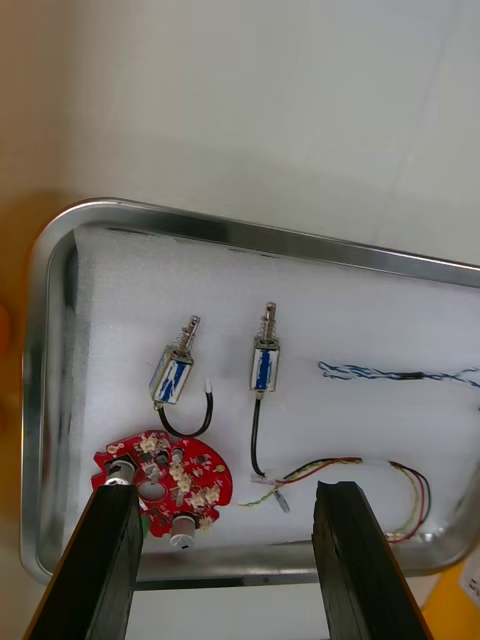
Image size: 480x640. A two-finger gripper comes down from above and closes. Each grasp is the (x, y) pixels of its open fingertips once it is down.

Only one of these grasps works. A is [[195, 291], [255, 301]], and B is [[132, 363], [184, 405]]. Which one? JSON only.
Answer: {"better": "B", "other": "misses"}

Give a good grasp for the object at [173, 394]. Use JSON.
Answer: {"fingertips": [[144, 350], [205, 371]]}

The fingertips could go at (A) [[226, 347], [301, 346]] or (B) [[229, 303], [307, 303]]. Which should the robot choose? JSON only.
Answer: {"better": "A", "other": "misses"}

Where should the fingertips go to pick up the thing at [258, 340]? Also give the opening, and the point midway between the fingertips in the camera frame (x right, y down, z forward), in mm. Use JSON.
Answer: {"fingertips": [[233, 354], [294, 354]], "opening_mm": 39, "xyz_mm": [21, 27, 241]}

